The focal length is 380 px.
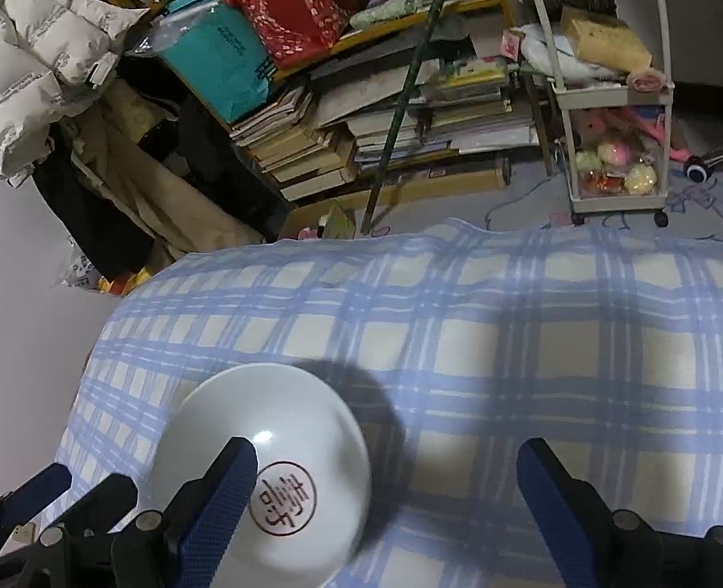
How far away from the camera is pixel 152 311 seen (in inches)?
14.80

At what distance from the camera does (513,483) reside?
13.2 centimetres

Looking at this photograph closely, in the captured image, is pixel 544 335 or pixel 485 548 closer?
pixel 485 548

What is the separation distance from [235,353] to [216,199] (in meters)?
0.875

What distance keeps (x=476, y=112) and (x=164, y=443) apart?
80.4 cm

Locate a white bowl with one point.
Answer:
(265, 487)

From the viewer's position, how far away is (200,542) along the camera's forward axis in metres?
0.067

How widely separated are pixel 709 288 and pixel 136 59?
1.159m

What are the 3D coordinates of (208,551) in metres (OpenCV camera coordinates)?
(-0.038, 0.059, 0.070)

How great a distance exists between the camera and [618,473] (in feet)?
0.368

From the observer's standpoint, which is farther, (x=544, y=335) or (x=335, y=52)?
(x=335, y=52)

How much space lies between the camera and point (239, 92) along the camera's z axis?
70.9 centimetres

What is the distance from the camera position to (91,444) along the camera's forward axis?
0.312 metres

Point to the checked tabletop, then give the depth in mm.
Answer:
(574, 363), 147 mm

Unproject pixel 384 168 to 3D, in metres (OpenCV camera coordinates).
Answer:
(0.045, -0.265, 0.772)

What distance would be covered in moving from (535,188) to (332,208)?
0.470 m

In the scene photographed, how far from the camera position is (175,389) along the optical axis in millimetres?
273

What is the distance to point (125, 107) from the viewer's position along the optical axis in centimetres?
74.3

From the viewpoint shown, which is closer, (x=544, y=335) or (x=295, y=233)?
(x=544, y=335)
